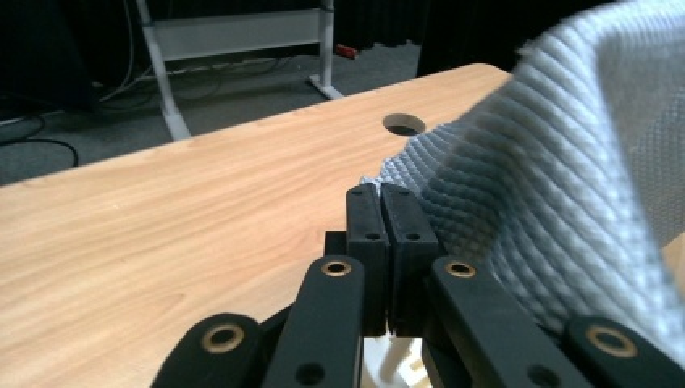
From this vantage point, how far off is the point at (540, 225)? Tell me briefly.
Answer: Maybe 7.5 centimetres.
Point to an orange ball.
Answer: I can't spot any orange ball.
